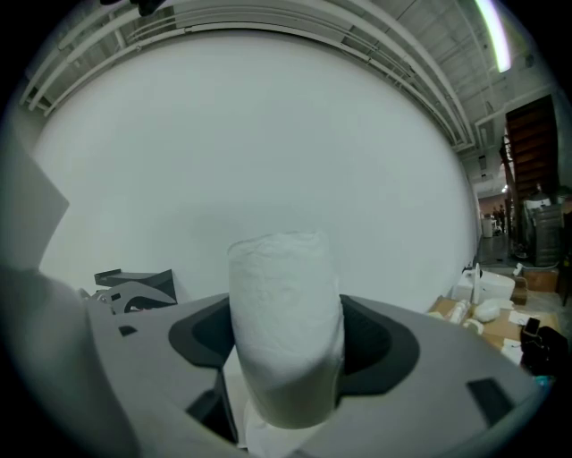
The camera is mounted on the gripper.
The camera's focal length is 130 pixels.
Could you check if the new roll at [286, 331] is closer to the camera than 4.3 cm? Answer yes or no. No.
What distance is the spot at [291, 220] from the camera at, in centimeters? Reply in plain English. The range from the camera to the spot at [291, 220] is 30.7 cm.
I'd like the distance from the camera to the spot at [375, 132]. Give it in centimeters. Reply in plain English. The z-distance from the camera to the spot at [375, 132] is 41.0 cm.
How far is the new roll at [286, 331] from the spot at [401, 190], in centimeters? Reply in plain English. The 3D distance between the new roll at [286, 331] and the spot at [401, 190] comes to 60.3 cm.
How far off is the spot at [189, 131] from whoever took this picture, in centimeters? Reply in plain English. From the lens, the spot at [189, 131] is about 25.4 cm away.
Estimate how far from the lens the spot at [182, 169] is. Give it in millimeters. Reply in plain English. The range from the camera to the spot at [182, 169] is 249 mm.
